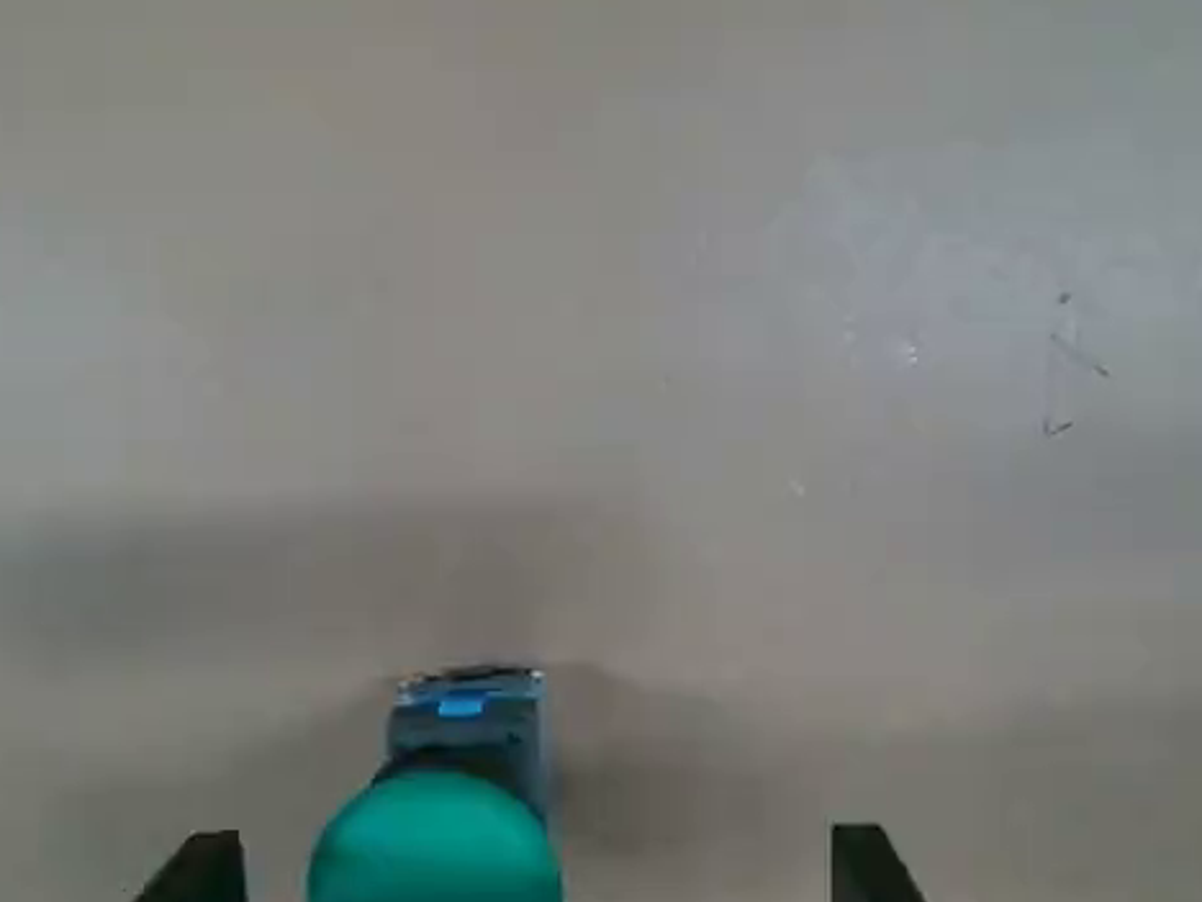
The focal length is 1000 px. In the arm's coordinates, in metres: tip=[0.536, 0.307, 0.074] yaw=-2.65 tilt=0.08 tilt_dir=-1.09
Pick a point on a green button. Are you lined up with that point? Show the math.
Green button: at (435, 877)
Spot straight below the gripper: (547, 833)
Gap right in the image ≈ -0.016 m
Gap up in the image ≈ -0.005 m
Image right, in the arm's axes = (cos(yaw), sin(yaw)) = (cos(-2.65), sin(-2.65)) = (-0.882, -0.472)
Image up, in the arm's axes = (-sin(yaw), cos(yaw)) = (0.472, -0.882)
Move = gap right * image right + gap up * image up = -0.016 * (-0.882, -0.472) + (-0.005) * (0.472, -0.882) = (0.012, 0.012) m
Target = tip + move = (0.536, 0.307) + (0.012, 0.012) = (0.548, 0.319) m
Length of the move = sqrt(0.012^2 + 0.012^2) = 0.017 m
Lined up (within 0.02 m)? 0.017 < 0.02, so yes
